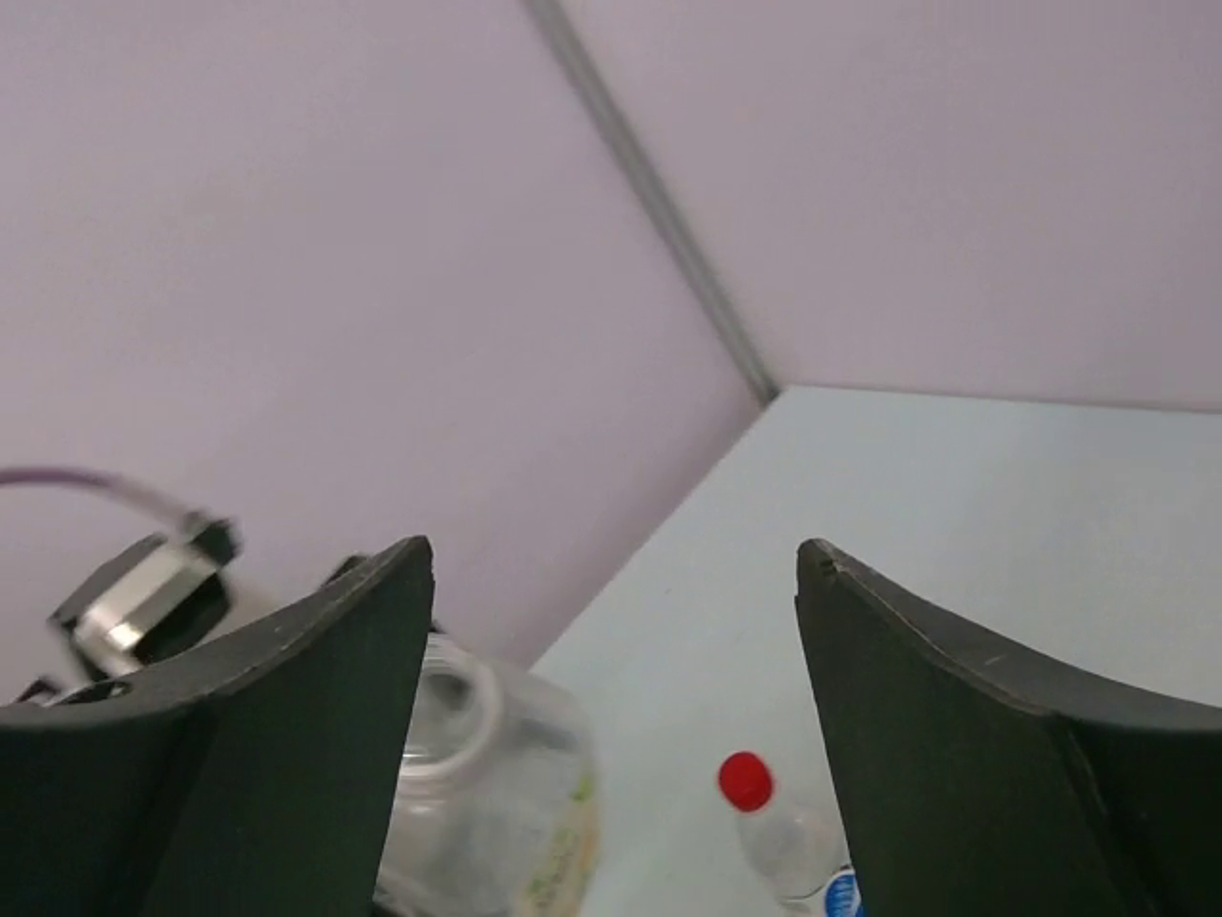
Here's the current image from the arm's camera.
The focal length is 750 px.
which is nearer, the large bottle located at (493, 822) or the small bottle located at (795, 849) the large bottle
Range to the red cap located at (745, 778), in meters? ~0.439 m
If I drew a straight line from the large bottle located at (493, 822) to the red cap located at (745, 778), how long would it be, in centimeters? ~25.6 cm
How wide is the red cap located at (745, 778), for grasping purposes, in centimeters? ~3.0 cm
